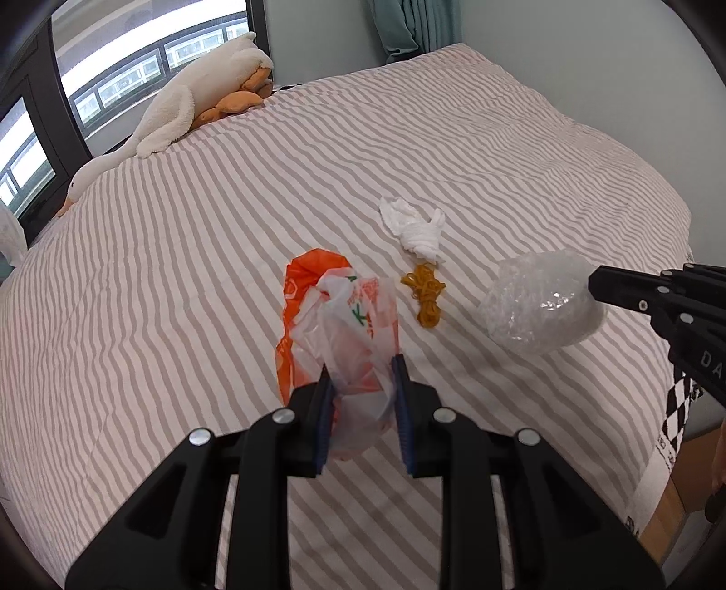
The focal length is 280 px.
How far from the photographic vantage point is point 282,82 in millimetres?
790

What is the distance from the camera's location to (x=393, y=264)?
1.029 feet

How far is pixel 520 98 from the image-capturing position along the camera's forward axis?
22.94 inches

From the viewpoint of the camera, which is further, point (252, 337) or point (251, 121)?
point (251, 121)

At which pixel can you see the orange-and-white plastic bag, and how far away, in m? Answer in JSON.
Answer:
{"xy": [339, 326], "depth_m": 0.092}

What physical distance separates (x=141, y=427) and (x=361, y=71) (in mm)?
966

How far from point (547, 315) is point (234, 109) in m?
0.769

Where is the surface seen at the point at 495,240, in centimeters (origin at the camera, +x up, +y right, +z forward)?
(7.3, 17.4, 33.9)

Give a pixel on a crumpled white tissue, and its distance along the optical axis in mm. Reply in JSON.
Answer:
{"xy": [414, 229], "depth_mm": 314}

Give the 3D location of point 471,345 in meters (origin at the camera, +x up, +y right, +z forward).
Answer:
(-0.050, 0.106, 0.260)

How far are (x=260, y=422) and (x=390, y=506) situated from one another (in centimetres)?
18.1

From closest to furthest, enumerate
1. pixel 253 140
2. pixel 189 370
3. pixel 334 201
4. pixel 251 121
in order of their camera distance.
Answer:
1. pixel 189 370
2. pixel 334 201
3. pixel 253 140
4. pixel 251 121

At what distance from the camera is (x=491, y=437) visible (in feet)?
0.226

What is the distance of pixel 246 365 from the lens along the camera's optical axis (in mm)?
249

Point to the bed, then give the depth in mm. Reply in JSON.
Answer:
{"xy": [182, 227], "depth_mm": 354}

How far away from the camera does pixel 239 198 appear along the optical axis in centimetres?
37.9

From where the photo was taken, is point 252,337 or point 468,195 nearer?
point 252,337

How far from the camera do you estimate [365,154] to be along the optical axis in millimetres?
433

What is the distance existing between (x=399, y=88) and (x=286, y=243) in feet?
1.892

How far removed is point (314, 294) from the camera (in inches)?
4.96
